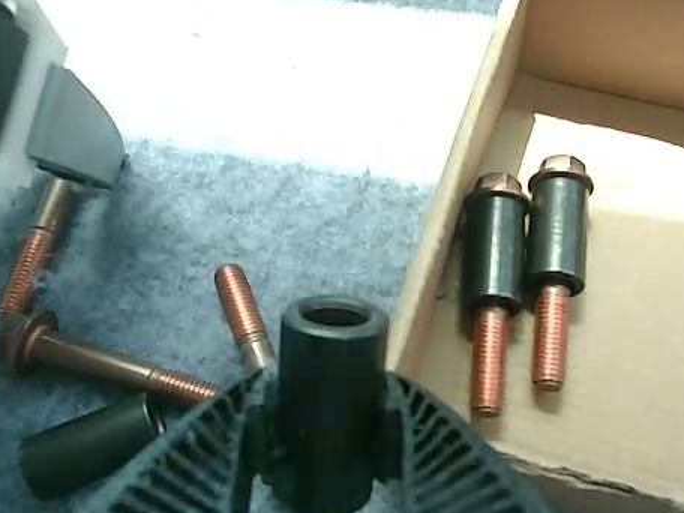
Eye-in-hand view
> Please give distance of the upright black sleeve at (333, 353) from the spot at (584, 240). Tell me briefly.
Looks like 4.9 in.
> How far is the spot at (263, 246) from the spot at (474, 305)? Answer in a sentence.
I get 2.8 in.
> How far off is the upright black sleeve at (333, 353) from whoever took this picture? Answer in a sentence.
The camera is 4.2 in from the upright black sleeve at (333, 353).
